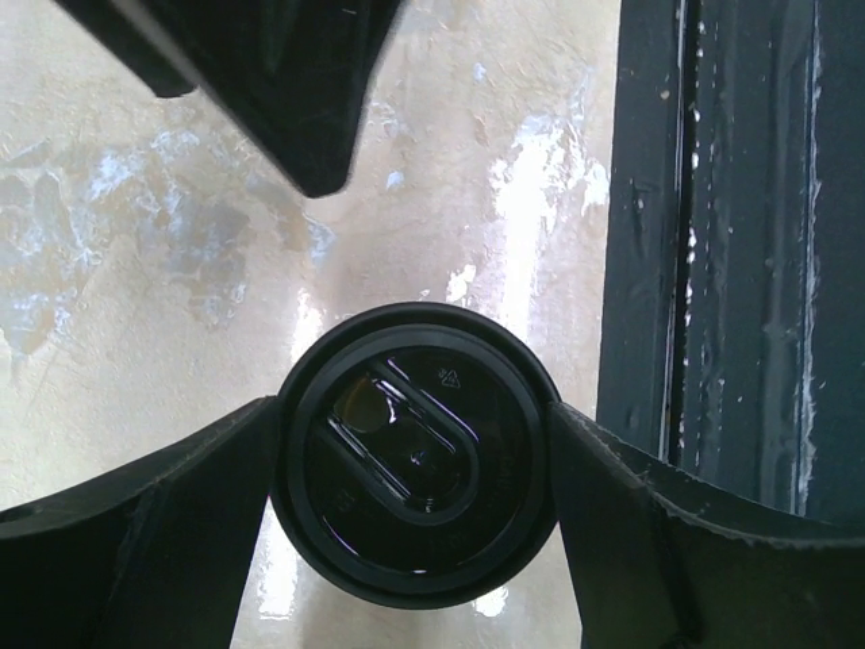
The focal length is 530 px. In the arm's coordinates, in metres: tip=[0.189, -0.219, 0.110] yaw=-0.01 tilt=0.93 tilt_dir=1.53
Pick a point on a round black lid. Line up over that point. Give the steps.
Round black lid: at (416, 453)
Going straight down, the gripper lands at: (412, 415)
Error right in the image: about 0.001 m
Error up in the image: about -0.010 m
Image right, in the arm's axes = (cos(yaw), sin(yaw)) = (cos(-0.01), sin(-0.01)) = (1.000, -0.010)
Image up, in the arm's axes = (-sin(yaw), cos(yaw)) = (0.010, 1.000)
Move = error right * image right + error up * image up = 0.001 * (1.000, -0.010) + (-0.010) * (0.010, 1.000) = (0.001, -0.010) m
New position = tip + move = (0.189, -0.219) + (0.001, -0.010) = (0.190, -0.229) m
Distance to move = sqrt(0.001^2 + (-0.010)^2) = 0.010 m
Lined up before moving (within 0.02 m)? 0.010 < 0.02, so yes
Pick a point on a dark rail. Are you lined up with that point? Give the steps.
Dark rail: at (730, 271)
Going straight down, the gripper lands at: (412, 415)
Error right in the image: about 0.159 m
Error up in the image: about 0.065 m
Image right, in the arm's axes = (cos(yaw), sin(yaw)) = (cos(-0.01), sin(-0.01)) = (1.000, -0.010)
Image up, in the arm's axes = (-sin(yaw), cos(yaw)) = (0.010, 1.000)
Move = error right * image right + error up * image up = 0.159 * (1.000, -0.010) + 0.065 * (0.010, 1.000) = (0.160, 0.063) m
New position = tip + move = (0.189, -0.219) + (0.160, 0.063) = (0.349, -0.156) m
Distance to move = sqrt(0.160^2 + 0.063^2) = 0.172 m
Lined up (within 0.02 m)? 0.172 >= 0.02, so no
